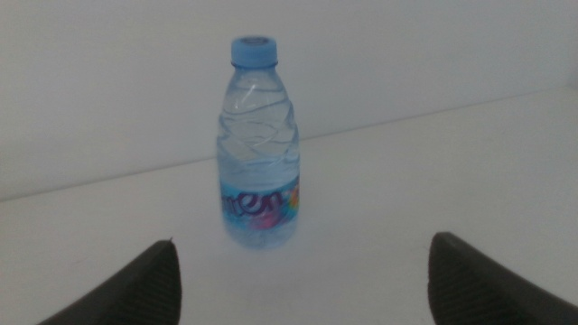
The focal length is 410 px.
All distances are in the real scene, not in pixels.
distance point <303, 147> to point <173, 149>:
15.6 cm.
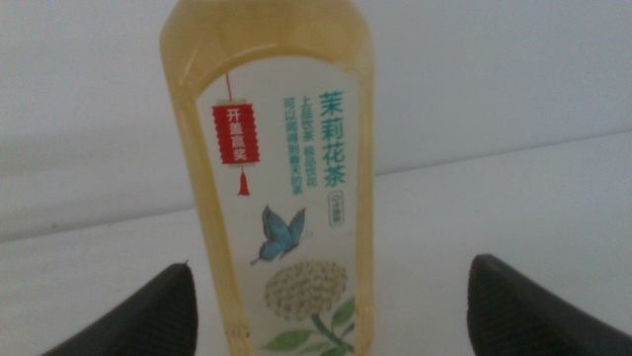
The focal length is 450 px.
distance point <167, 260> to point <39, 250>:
7.9 cm.
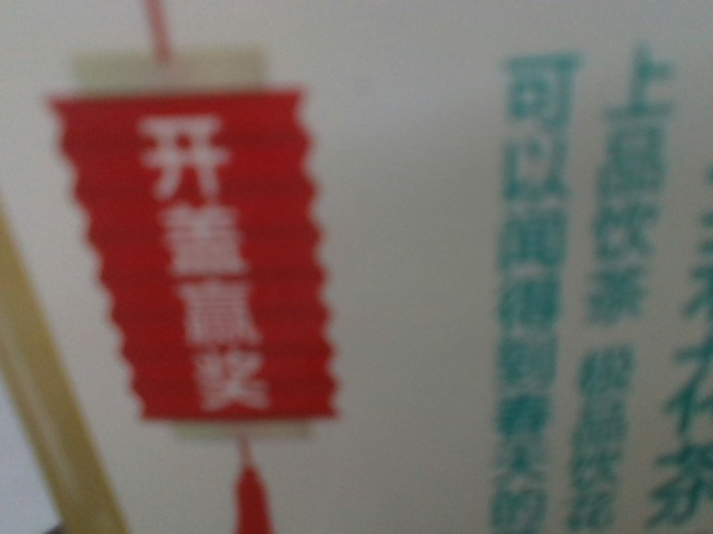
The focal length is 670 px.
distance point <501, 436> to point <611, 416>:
1.1 cm.
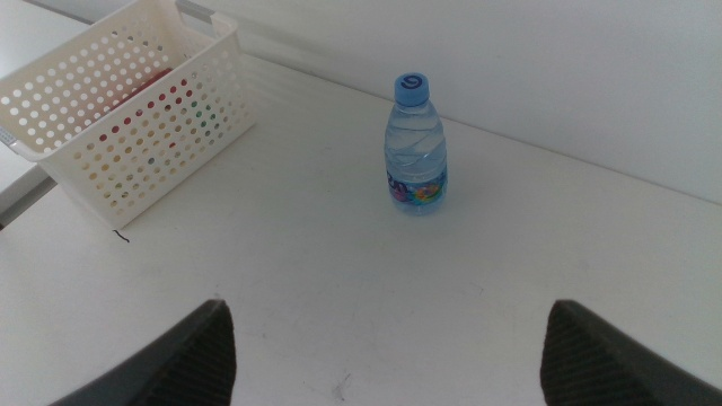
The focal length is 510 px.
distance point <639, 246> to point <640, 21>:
22.1 cm.
